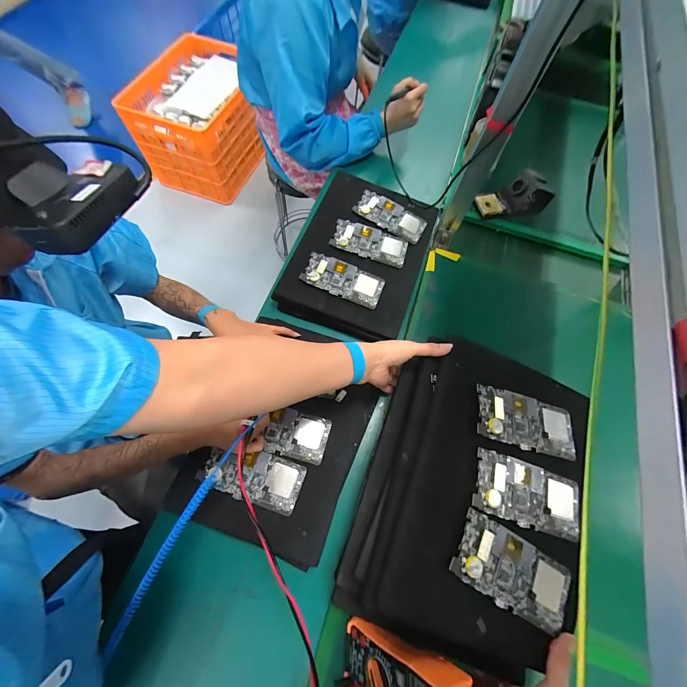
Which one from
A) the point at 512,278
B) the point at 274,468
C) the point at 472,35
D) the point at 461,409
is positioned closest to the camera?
the point at 461,409

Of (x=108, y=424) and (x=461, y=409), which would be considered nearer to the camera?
(x=108, y=424)

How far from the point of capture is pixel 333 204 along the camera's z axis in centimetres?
63.6

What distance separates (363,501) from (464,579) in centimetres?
13.9

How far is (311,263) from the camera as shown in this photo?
57.1 centimetres

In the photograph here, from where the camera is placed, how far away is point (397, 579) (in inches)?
12.71

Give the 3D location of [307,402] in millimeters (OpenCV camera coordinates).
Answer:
(-61, 100, 507)

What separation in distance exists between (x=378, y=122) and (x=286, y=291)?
0.45 metres

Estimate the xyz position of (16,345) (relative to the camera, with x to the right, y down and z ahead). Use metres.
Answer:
(-0.191, 0.001, 0.173)

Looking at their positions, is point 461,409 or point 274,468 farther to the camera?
point 274,468

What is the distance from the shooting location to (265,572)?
17.54 inches

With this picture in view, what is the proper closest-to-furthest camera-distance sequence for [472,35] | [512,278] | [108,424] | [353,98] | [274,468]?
[108,424]
[274,468]
[512,278]
[472,35]
[353,98]

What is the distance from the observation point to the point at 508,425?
396mm

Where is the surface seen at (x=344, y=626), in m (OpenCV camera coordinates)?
(0.001, 0.385, 0.404)

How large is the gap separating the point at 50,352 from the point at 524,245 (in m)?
0.79

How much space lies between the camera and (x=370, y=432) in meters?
0.53

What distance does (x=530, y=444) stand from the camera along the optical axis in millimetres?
395

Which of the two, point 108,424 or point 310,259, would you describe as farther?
point 310,259

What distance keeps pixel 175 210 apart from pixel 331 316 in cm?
123.3

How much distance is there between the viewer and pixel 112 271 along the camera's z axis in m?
0.51

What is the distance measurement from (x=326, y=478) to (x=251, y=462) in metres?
0.12

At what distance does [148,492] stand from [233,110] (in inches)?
54.85

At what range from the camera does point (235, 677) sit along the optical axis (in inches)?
16.04
